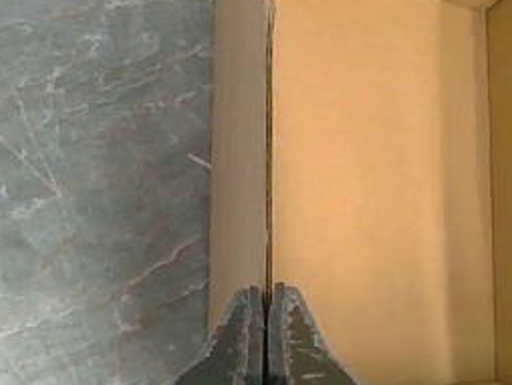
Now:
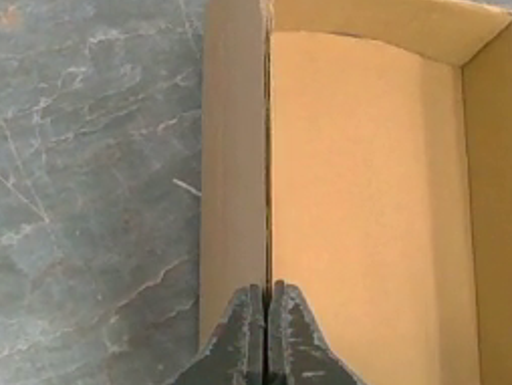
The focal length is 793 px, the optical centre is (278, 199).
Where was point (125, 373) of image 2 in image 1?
[137, 352]
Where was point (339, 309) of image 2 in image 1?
[355, 294]
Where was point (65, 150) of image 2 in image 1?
[79, 121]
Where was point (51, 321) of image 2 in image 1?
[62, 298]
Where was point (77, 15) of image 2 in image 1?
out of view
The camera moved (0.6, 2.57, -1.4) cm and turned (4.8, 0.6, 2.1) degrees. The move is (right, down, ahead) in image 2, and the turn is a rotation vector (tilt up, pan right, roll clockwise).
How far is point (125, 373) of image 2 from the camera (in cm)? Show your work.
Same point in image 1: (137, 352)
Lens distortion: small
Corrected for the turn = (137, 352) rotated by (-4.8, -0.6, -2.1) degrees = (133, 428)
Disparity in y = 428 - 373 = 55 px
Pixels from centre = 428 - 199 = 229 px
Depth = (focal length * move down - pixels from centre * move ahead) / disparity = (793 * 2.57 - 229 * (-1.4)) / 55 = (2038.01 - (-320.6)) / 55 = 2358.61 / 55 = 42.9 cm
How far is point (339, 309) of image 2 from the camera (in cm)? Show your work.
Same point in image 1: (355, 294)
Lens distortion: small
Corrected for the turn = (355, 294) rotated by (-4.8, -0.6, -2.1) degrees = (352, 359)
Disparity in y = 359 - 309 = 50 px
Pixels from centre = 359 - 199 = 160 px
Depth = (focal length * move down - pixels from centre * move ahead) / disparity = (793 * 2.57 - 160 * (-1.4)) / 50 = (2038.01 - (-224)) / 50 = 2262.01 / 50 = 45.2 cm
